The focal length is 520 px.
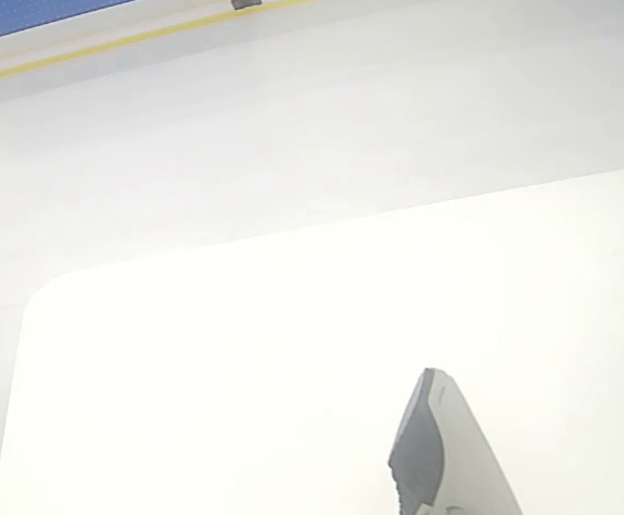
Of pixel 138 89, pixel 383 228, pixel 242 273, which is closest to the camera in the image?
pixel 242 273

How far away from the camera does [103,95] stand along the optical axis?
2311mm

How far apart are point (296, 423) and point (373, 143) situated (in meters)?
1.652

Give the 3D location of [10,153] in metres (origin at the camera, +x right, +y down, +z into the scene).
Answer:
(-1.225, -0.458, 2.007)

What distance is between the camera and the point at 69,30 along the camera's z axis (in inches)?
106.21

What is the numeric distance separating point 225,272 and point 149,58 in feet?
7.823

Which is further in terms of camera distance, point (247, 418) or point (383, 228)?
point (383, 228)

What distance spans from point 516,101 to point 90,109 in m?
1.628

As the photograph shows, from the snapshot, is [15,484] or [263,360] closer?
[15,484]

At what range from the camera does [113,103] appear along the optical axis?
2249mm

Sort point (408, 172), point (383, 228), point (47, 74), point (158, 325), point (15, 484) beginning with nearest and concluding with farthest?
point (15, 484), point (158, 325), point (383, 228), point (408, 172), point (47, 74)

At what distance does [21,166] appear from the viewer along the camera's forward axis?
1934 mm

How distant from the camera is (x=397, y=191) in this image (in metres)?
1.753

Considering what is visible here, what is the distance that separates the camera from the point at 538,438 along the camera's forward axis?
0.373m

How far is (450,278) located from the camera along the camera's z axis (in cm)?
48.0

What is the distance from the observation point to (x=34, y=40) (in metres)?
2.663

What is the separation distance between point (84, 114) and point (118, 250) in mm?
946

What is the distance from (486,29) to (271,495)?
8.234ft

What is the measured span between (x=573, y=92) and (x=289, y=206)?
1.092 m

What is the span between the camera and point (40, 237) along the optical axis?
1.622 meters

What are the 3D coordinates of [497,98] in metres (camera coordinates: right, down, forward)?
(0.619, -0.536, 2.111)

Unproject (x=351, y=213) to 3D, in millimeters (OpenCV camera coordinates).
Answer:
(109, -126, 1679)

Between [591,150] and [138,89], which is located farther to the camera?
[138,89]
